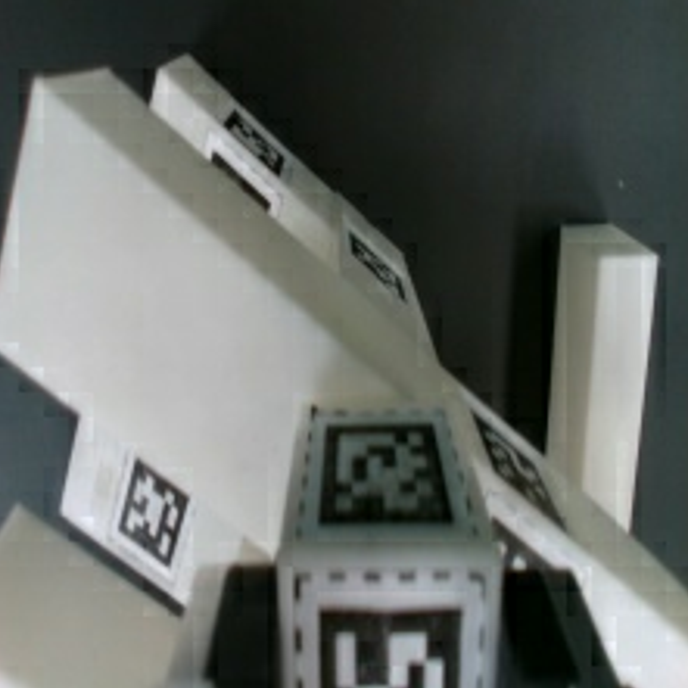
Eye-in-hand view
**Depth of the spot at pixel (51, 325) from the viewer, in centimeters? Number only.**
9.4

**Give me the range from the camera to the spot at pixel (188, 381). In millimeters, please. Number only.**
97

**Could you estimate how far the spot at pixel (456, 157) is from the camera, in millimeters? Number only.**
187

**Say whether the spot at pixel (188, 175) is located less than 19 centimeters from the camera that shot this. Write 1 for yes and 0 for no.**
1

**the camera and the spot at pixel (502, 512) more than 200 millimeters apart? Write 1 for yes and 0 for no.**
0

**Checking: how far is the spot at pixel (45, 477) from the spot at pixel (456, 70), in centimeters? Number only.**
19.1

